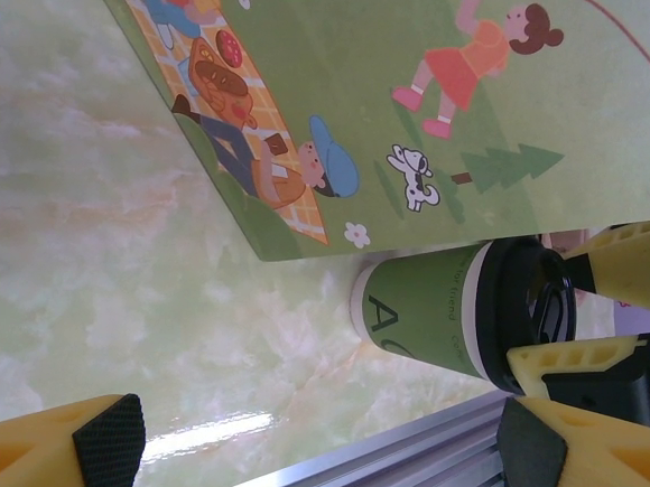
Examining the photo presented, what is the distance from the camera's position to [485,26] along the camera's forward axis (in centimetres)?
11.2

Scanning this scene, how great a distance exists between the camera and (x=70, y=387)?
192mm

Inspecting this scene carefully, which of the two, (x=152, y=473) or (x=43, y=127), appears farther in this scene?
(x=152, y=473)

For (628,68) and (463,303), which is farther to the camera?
(463,303)

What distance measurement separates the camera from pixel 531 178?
0.421 ft

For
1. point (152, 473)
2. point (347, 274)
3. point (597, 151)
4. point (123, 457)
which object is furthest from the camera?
point (347, 274)

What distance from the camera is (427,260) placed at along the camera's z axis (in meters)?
0.266

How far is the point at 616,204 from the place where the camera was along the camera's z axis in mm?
119

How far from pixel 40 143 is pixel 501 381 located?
9.63 inches

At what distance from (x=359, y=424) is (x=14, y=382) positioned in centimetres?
21.4

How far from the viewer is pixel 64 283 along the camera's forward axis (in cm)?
19.3

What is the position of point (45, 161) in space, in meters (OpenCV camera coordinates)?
(-0.124, -0.036, 0.191)

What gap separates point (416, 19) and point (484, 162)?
1.79 inches

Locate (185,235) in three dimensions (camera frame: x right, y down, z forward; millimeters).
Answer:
(-74, -4, 232)

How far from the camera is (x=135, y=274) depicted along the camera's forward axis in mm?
214

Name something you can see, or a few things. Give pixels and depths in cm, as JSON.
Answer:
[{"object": "takeout coffee", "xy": [427, 315], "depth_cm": 24.7}]

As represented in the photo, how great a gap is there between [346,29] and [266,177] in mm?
88

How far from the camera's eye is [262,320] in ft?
0.856
